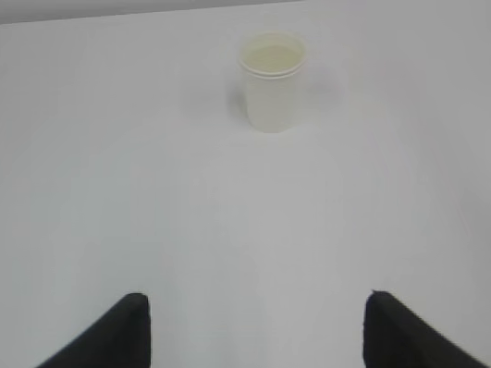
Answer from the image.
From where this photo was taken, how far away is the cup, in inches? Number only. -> 17.8
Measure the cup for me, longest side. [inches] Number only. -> 3.8
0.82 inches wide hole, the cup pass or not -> no
